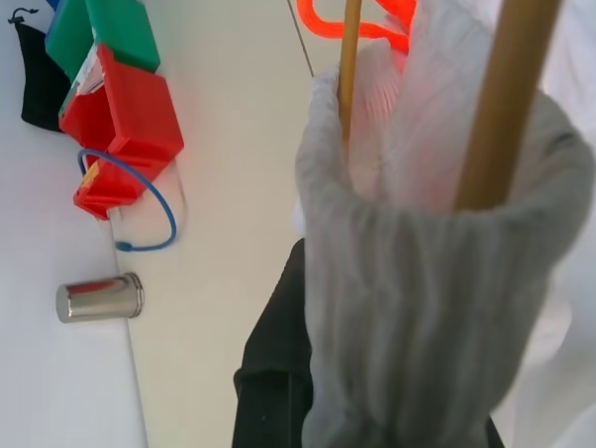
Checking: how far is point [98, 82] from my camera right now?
Depth: 45.3 cm.
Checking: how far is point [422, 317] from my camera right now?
Depth: 6.7 cm.
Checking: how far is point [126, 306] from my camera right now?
Depth: 51.8 cm.
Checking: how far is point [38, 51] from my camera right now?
Depth: 56.7 cm.
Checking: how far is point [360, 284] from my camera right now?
Depth: 7.0 cm.
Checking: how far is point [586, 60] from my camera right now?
Depth: 18.0 cm.
